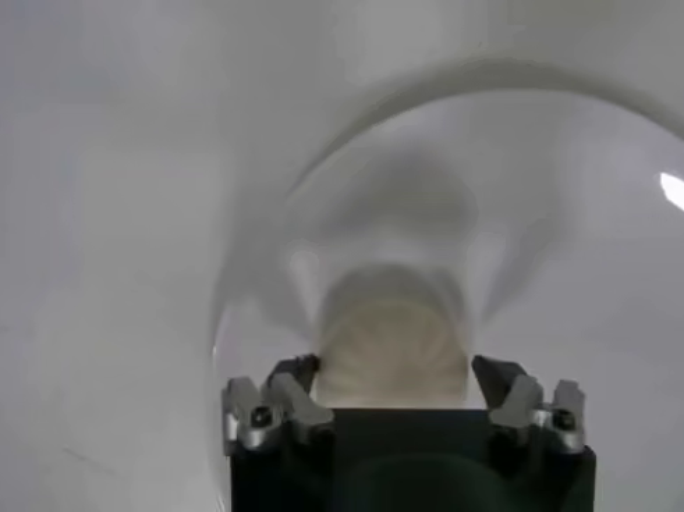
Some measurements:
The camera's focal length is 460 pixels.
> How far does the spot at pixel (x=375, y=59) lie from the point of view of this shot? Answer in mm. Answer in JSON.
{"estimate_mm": 246}
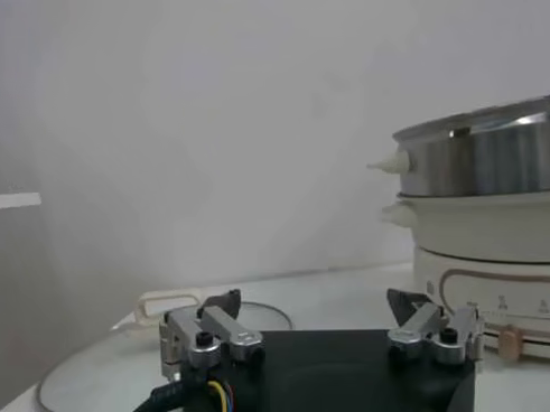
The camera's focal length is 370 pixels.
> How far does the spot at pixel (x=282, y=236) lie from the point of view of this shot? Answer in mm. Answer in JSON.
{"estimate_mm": 723}
